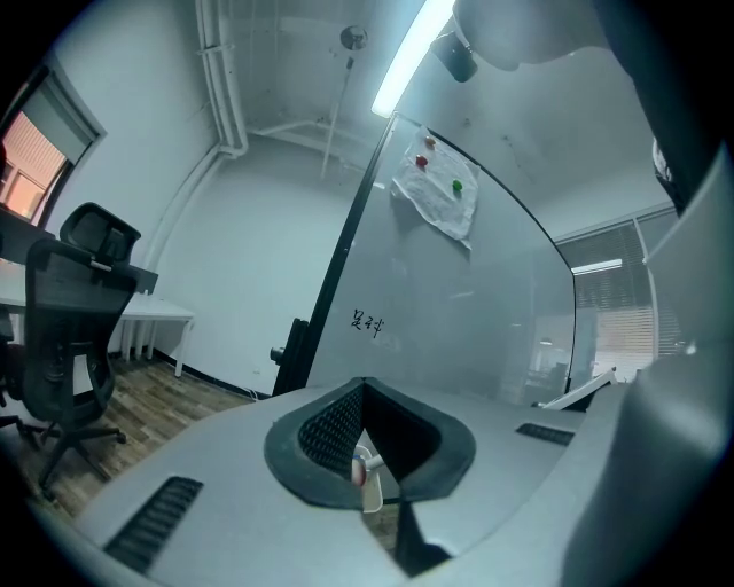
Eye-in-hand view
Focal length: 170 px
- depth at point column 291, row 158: 191.2 centimetres
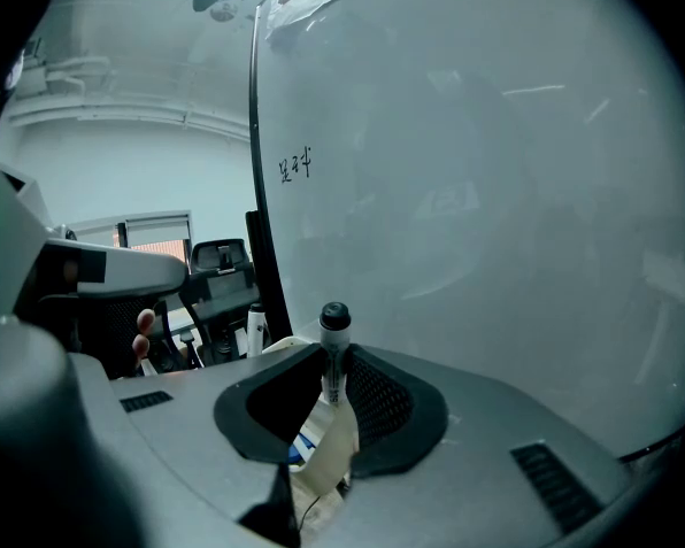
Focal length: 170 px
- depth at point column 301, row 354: 8.9 centimetres
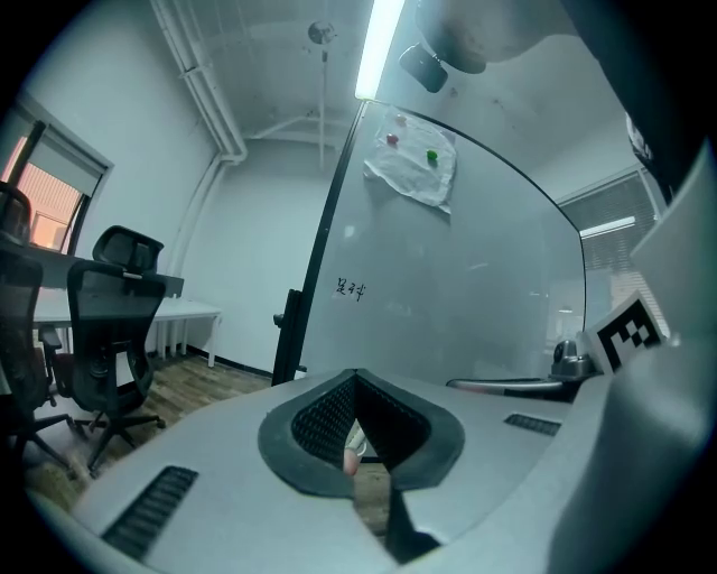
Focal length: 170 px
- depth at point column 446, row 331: 29.9 centimetres
